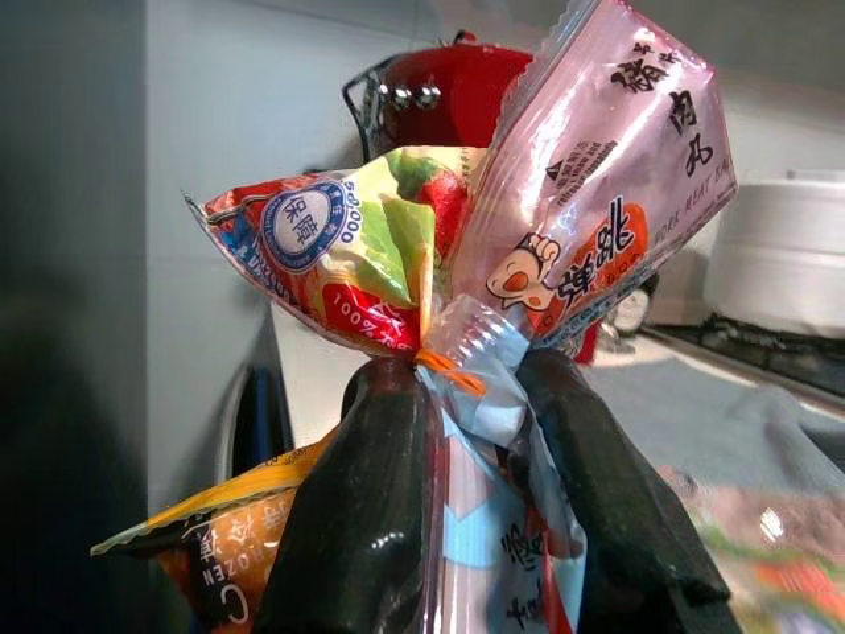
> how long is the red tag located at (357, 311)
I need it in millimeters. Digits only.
18
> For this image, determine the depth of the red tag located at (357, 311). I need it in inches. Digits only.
3.6
